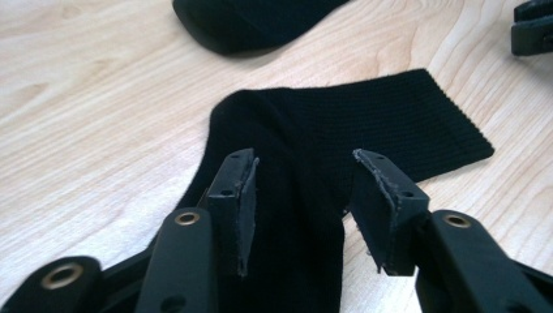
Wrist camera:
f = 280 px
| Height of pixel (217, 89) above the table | 0 millimetres |
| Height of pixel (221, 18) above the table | 18 millimetres |
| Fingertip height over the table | 27 millimetres |
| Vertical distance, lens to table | 126 millimetres |
